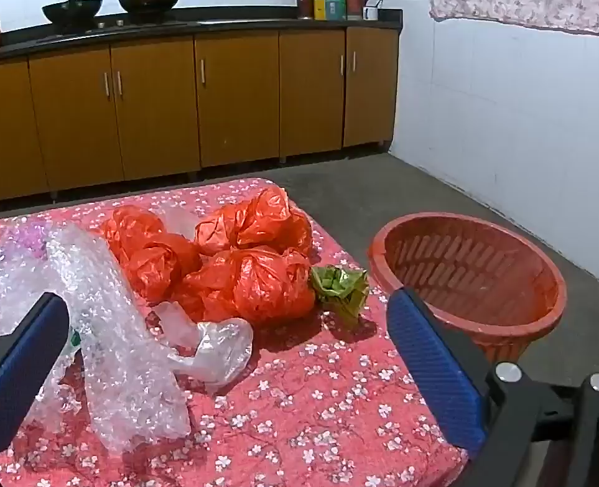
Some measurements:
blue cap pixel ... not in frame
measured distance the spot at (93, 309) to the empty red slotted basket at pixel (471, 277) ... 55.5 centimetres
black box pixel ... not in frame
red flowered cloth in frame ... yes
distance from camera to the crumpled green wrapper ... 34.8 centimetres
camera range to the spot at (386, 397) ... 29.8 centimetres
